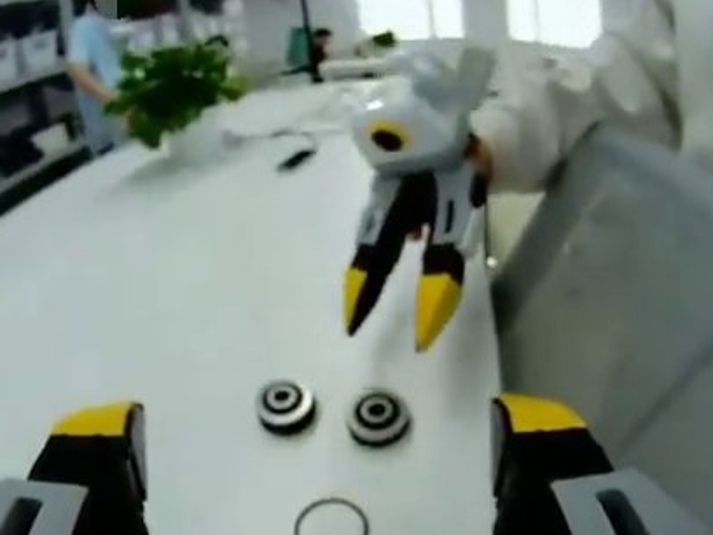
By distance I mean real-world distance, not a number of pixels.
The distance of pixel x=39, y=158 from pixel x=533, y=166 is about 260 cm.
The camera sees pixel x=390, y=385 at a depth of 28 cm.
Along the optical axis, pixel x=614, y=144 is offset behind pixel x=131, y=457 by 16 cm.
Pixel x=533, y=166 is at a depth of 30 cm.
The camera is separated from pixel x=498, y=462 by 9 cm.
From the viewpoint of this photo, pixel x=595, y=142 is 26 cm away.
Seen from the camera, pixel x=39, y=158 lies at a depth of 164 cm.
